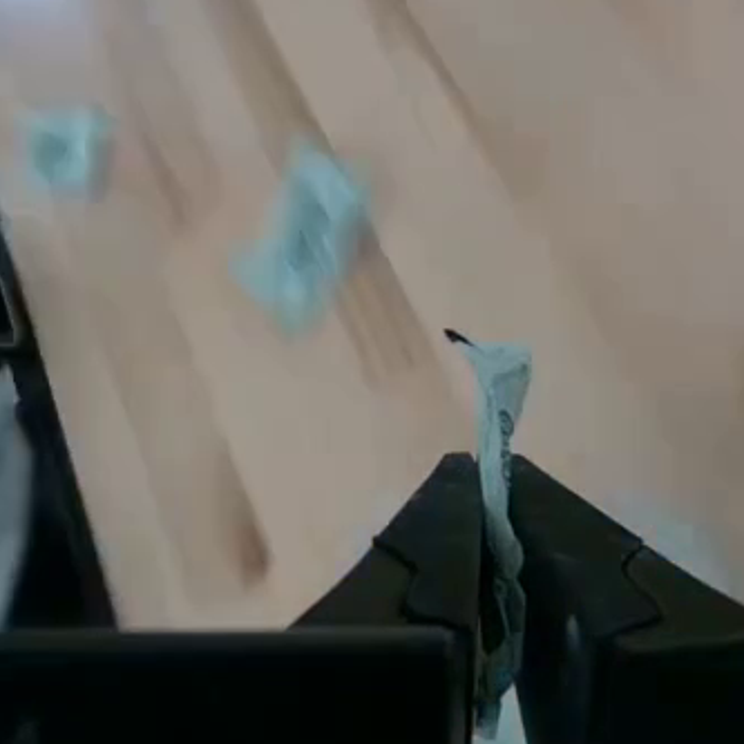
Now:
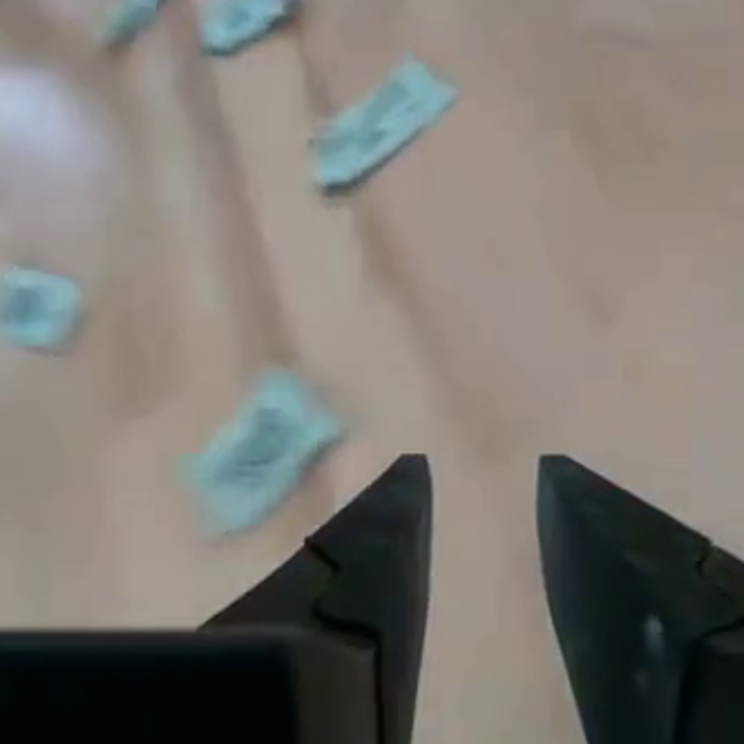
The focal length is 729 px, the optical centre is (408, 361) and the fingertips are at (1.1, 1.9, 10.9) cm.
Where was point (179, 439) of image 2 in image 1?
[230, 240]
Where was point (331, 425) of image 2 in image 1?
[370, 191]
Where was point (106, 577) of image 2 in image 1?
[198, 393]
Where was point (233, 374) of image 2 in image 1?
[265, 162]
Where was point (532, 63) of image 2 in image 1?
out of view
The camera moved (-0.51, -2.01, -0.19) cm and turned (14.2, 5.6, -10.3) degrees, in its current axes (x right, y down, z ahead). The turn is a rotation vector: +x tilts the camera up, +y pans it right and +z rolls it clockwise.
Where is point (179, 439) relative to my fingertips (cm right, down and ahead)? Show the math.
In image 1: (230, 240)
Lens distortion: small
Corrected for the turn = (230, 240) rotated by (-14.2, -5.6, 10.3) degrees = (165, 384)
Disparity in y = 384 - 439 = -55 px
Pixels from centre = 384 - 361 = 23 px
Depth = (focal length * move down - pixels from centre * move ahead) / disparity = (729 * (-2.01) - 23 * (-0.19)) / (-55) = (-1465.29 - (-4.37)) / (-55) = -1460.92 / (-55) = 26.6 cm
Right of the camera = (x - centre x) * depth / focal length = (179 - 408) * 26.6 / 729 = -8.4 cm
Down from the camera = (y - centre y) * depth / focal length = (439 - 361) * 26.6 / 729 = 2.8 cm
Offset = (right, down, depth) - fingertips = (-8.4, 2.8, 26.6) - (1.1, 1.9, 10.9) = (-9.5, 0.9, 15.7) cm
Between the fingers? no
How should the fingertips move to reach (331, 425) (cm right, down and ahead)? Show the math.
In image 1: (370, 191)
Lens distortion: small
Corrected for the turn = (370, 191) rotated by (-14.2, -5.6, 10.3) degrees = (315, 363)
Disparity in y = 363 - 425 = -62 px
Pixels from centre = 363 - 361 = 2 px
Depth = (focal length * move down - pixels from centre * move ahead) / disparity = (729 * (-2.01) - 2 * (-0.19)) / (-62) = (-1465.29 - (-0.38)) / (-62) = -1464.91 / (-62) = 23.6 cm
Right of the camera = (x - centre x) * depth / focal length = (331 - 408) * 23.6 / 729 = -2.5 cm
Down from the camera = (y - centre y) * depth / focal length = (425 - 361) * 23.6 / 729 = 2.1 cm
Offset = (right, down, depth) - fingertips = (-2.5, 2.1, 23.6) - (1.1, 1.9, 10.9) = (-3.6, 0.2, 12.7) cm
Between the fingers? no
